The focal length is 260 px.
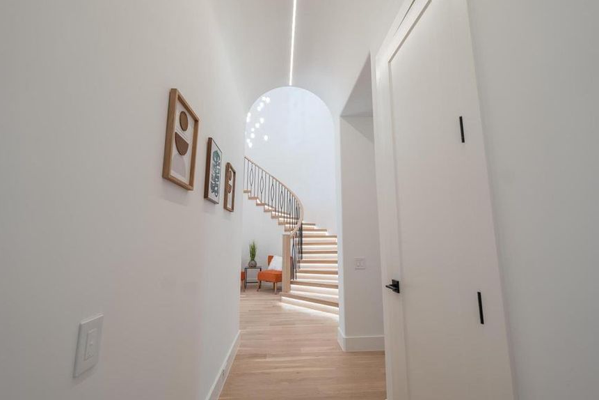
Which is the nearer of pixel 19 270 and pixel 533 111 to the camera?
pixel 19 270

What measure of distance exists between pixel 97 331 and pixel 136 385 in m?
0.36

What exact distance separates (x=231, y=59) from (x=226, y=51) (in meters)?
0.15

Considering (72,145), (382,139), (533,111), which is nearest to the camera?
(72,145)

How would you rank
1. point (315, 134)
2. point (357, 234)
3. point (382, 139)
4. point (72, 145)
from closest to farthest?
point (72, 145) < point (382, 139) < point (357, 234) < point (315, 134)

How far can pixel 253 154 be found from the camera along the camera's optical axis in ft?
26.6

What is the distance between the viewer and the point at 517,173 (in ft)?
2.62

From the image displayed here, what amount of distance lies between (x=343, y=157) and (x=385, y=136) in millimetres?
1391

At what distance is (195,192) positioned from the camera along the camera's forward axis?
5.00 ft

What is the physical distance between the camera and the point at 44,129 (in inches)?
21.3

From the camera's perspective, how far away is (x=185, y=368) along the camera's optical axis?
1.34 meters

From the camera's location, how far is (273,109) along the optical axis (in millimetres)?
8390

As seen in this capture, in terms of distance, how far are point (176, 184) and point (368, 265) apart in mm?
2407

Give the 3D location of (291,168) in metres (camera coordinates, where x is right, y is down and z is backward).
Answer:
(-0.24, -0.99, -8.12)

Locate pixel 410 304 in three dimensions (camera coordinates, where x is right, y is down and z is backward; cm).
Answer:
(62, 58, -144)

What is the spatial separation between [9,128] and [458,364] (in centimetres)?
156

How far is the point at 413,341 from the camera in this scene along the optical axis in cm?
141

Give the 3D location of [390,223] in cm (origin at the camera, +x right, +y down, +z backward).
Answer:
(61, 15, -170)

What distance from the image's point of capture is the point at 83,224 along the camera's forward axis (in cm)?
66

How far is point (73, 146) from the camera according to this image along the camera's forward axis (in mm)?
616

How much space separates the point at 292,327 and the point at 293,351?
0.78m

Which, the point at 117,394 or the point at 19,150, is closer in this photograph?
the point at 19,150

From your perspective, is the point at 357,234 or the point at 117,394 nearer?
the point at 117,394
